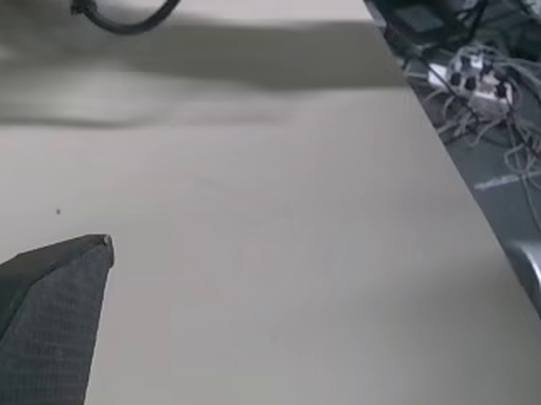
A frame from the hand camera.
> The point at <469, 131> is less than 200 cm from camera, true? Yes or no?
Yes.
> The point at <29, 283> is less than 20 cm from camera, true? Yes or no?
Yes.
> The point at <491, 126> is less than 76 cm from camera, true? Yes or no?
No.
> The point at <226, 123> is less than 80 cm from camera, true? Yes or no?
Yes.
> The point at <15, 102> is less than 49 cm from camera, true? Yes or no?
Yes.
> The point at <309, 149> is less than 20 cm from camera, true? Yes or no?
No.
